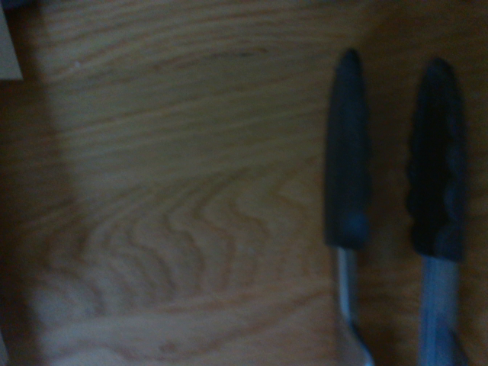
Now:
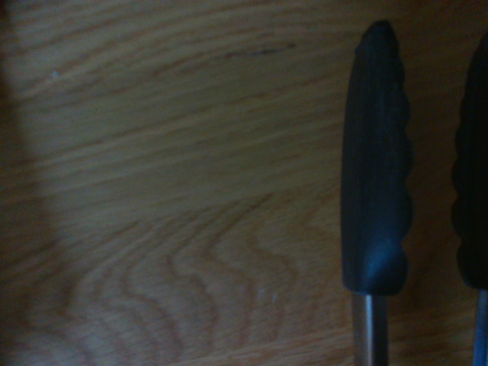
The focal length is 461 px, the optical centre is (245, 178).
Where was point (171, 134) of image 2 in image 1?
[170, 116]
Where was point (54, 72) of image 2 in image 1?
[76, 62]
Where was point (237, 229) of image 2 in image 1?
[221, 195]
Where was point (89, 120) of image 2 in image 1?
[104, 102]
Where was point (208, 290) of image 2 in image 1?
[196, 243]
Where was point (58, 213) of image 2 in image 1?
[76, 177]
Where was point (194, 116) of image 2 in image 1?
[189, 102]
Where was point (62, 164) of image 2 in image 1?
[80, 137]
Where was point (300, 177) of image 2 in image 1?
[274, 154]
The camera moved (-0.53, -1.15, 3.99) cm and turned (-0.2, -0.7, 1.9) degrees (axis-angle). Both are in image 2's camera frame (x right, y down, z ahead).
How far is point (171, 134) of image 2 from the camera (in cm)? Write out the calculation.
Same point in image 1: (170, 116)
Lens distortion: small
Without the rotation = (170, 116) rotated by (0.2, 0.7, -1.9) degrees = (174, 117)
Shift in y = 117 − 134 = -17 px
Pixels from centre = 117 − 178 = -61 px
Depth = (focal length × move down − pixels from centre × move ahead) ÷ shift = (461 × (-1.15) − (-61) × 3.99) ÷ (-17) = (-530.15 − (-243.39)) ÷ (-17) = -286.76 ÷ (-17) = 16.9 cm
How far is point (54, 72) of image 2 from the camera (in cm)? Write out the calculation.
Same point in image 1: (76, 62)
Lens distortion: small
Without the rotation = (76, 62) rotated by (0.2, 0.7, -1.9) degrees = (78, 66)
Shift in x = 78 − 54 = 24 px
Pixels from centre = 78 − 245 = -167 px
Depth = (focal length × move right − pixels from centre × move ahead) ÷ shift = (461 × (-0.53) − (-167) × 3.99) ÷ 24 = (-244.33 − (-666.33)) ÷ 24 = 422 ÷ 24 = 17.6 cm
